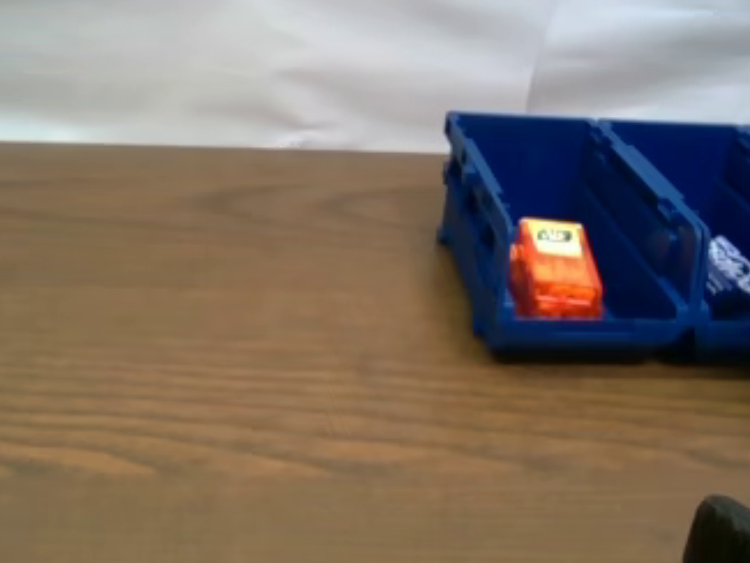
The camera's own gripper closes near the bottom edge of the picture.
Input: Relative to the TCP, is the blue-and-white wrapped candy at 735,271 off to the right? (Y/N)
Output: Y.
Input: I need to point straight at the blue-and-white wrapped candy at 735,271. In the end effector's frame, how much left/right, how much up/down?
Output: 22.1 cm right; 11.9 cm down.
